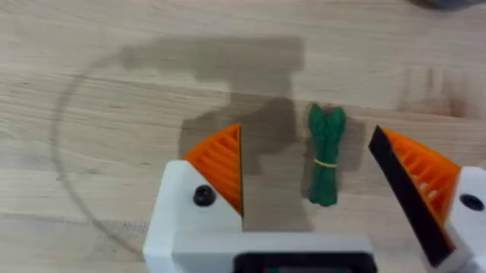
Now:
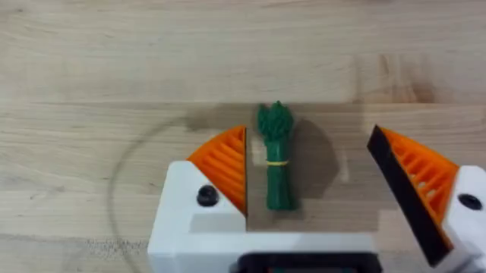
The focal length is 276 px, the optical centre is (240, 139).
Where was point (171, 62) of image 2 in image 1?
[223, 83]
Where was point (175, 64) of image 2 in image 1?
[226, 85]
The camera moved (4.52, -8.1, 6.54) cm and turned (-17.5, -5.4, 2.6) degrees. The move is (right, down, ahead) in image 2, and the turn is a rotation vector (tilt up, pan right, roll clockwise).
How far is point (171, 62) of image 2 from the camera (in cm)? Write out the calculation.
In image 1: (223, 83)
Lens distortion: small
Without the rotation = (223, 83) rotated by (17.5, 5.4, -2.6) degrees = (244, -13)
Parallax in y = -13 - 62 = -75 px
Pixels from centre = -13 - 139 = -152 px
Depth = (focal length * move down - pixels from centre * move ahead) / parallax = (276 * (-8.1) - (-152) * 6.54) / (-75) = (-2235.6 - (-994.08)) / (-75) = -1241.52 / (-75) = 16.6 cm
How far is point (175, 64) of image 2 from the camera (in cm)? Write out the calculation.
In image 1: (226, 85)
Lens distortion: small
Without the rotation = (226, 85) rotated by (17.5, 5.4, -2.6) degrees = (247, -11)
Parallax in y = -11 - 64 = -75 px
Pixels from centre = -11 - 139 = -150 px
Depth = (focal length * move down - pixels from centre * move ahead) / parallax = (276 * (-8.1) - (-150) * 6.54) / (-75) = (-2235.6 - (-981)) / (-75) = -1254.6 / (-75) = 16.7 cm
